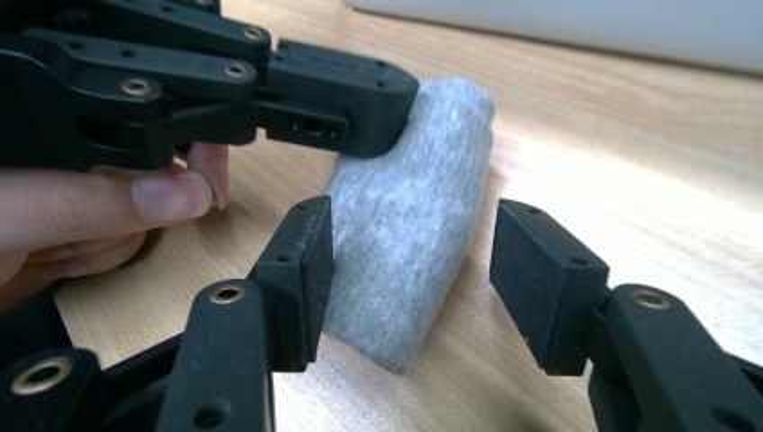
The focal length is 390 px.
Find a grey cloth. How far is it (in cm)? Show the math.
Position in the image: (405, 193)
Edge pixels: (343, 340), (457, 79)
Apparent span = sqrt((457 - 343)**2 + (340 - 79)**2) = 285 px
Physical span ~ 8.0 cm
Depth = focal length * physical span / apparent span = 390 * 8.0 / 285 = 10.9 cm
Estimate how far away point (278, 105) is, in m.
0.100
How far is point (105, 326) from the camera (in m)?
0.152
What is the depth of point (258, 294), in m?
0.063
